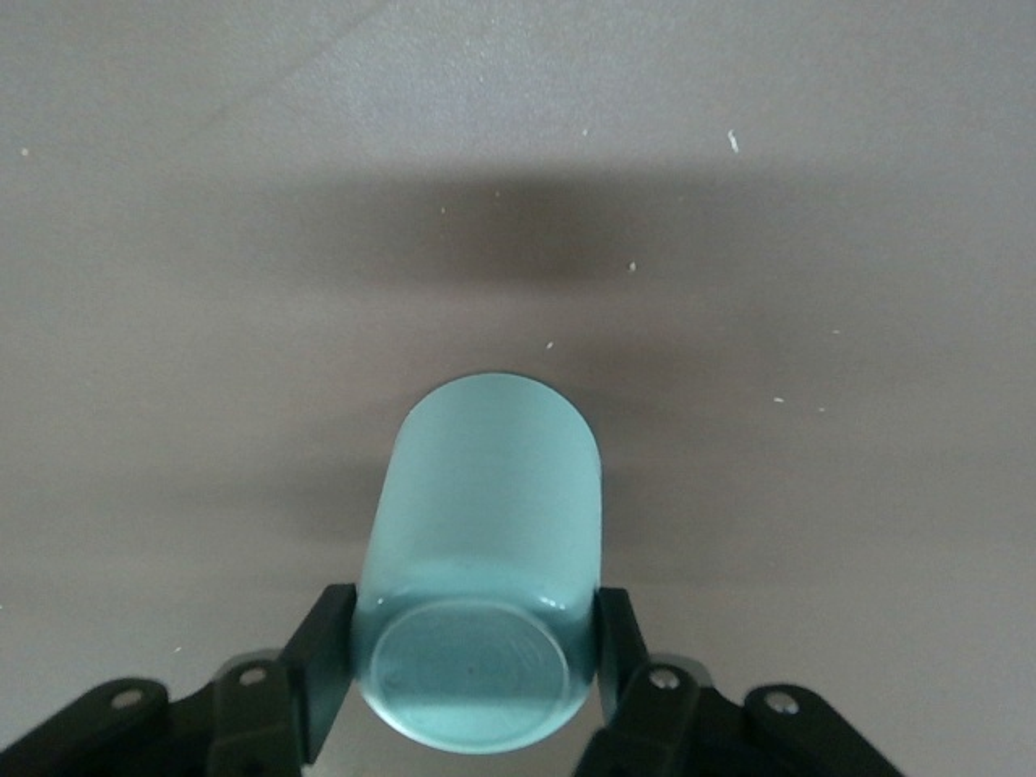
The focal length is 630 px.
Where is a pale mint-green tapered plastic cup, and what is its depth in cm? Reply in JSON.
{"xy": [473, 622], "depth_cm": 13.1}
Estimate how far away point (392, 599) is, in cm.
13.2
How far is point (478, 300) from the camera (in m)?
0.189
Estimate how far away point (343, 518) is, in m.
0.221
